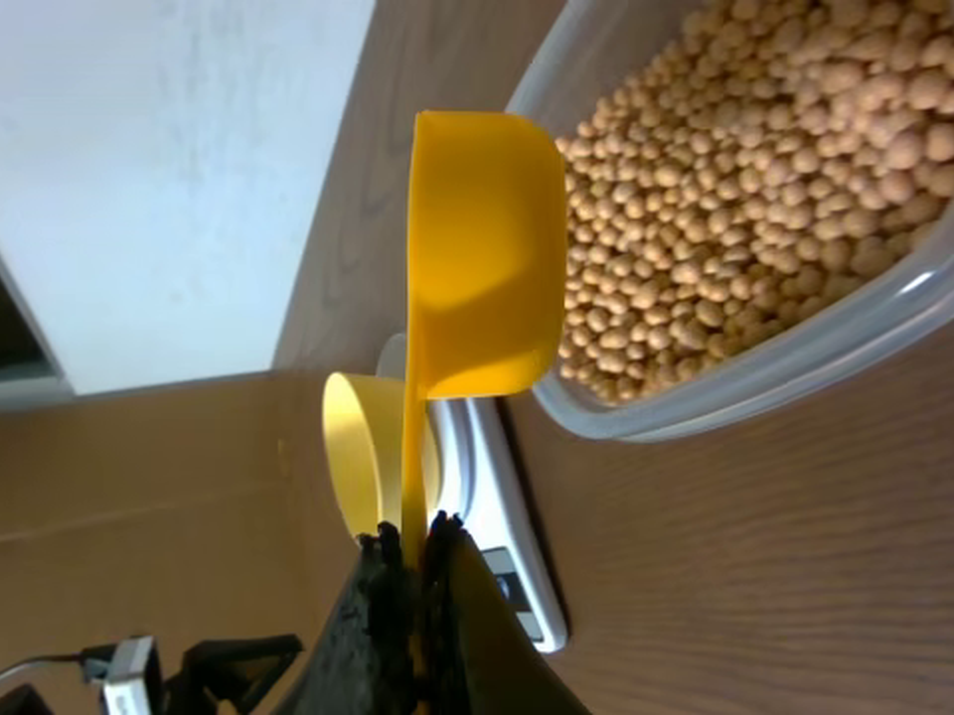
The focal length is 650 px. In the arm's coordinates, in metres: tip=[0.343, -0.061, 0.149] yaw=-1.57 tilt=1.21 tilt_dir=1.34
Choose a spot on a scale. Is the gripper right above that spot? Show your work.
Scale: at (481, 497)
Going straight down, the gripper lands: right of the image
Offset right in the image ≈ -0.243 m
Offset up in the image ≈ -0.113 m
Image right, in the arm's axes = (cos(yaw), sin(yaw)) = (cos(-1.57), sin(-1.57)) = (0.001, -1.000)
Image up, in the arm's axes = (-sin(yaw), cos(yaw)) = (1.000, 0.001)
Move = offset right · image right + offset up · image up = -0.243 · (0.001, -1.000) + (-0.113) · (1.000, 0.001) = (-0.113, 0.243) m
Goal = tip + move = (0.343, -0.061) + (-0.113, 0.243) = (0.230, 0.182) m
Length of the move = √((-0.113)² + 0.243²) = 0.268 m
Lined up (within 0.02 m)? 0.268 ≥ 0.02, so no
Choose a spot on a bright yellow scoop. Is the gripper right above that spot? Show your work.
Bright yellow scoop: at (477, 211)
Going straight down, the gripper lands: right of the image
Offset right in the image ≈ -0.021 m
Offset up in the image ≈ 0.055 m
Image right, in the arm's axes = (cos(yaw), sin(yaw)) = (cos(-1.57), sin(-1.57)) = (0.001, -1.000)
Image up, in the arm's axes = (-sin(yaw), cos(yaw)) = (1.000, 0.001)
Move = offset right · image right + offset up · image up = -0.021 · (0.001, -1.000) + 0.055 · (1.000, 0.001) = (0.055, 0.021) m
Goal = tip + move = (0.343, -0.061) + (0.055, 0.021) = (0.398, -0.040) m
Length of the move = √(0.055² + 0.021²) = 0.059 m
Lined up (within 0.02 m)? 0.059 ≥ 0.02, so no
